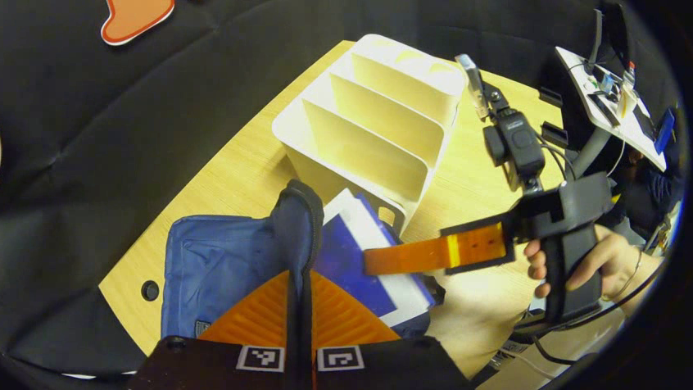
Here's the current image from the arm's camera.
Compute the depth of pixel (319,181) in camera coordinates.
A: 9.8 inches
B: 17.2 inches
B
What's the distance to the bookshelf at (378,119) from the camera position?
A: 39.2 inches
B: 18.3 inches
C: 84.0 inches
B
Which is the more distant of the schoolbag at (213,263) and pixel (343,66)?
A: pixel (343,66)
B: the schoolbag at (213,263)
A
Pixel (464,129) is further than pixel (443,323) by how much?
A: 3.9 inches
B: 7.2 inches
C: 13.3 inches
B
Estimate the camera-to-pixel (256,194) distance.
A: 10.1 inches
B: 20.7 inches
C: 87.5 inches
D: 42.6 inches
B
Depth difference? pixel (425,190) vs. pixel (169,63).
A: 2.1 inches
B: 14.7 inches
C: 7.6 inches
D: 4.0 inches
C
